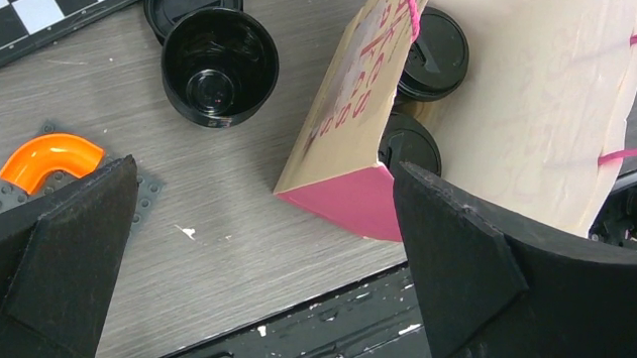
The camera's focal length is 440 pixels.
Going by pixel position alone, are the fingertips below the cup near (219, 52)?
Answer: yes
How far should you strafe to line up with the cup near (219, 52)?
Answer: left by 4.5cm
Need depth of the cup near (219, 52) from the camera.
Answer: 39.9cm
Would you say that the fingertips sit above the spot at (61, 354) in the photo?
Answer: yes
